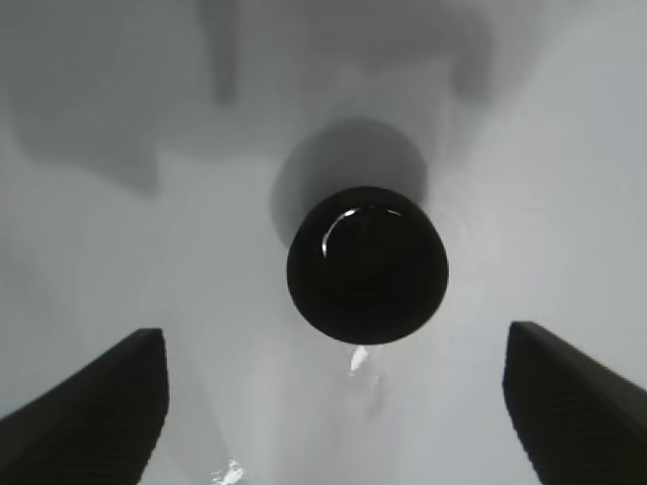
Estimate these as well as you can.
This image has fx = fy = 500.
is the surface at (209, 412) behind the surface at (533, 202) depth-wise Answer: yes
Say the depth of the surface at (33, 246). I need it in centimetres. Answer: Somewhere near 20.3 cm.
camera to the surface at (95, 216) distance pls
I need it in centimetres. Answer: 19.8 cm from the camera.
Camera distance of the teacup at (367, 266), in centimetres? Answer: Maybe 18.8 cm.
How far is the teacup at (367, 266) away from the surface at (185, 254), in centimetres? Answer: About 7.3 cm, straight-line.
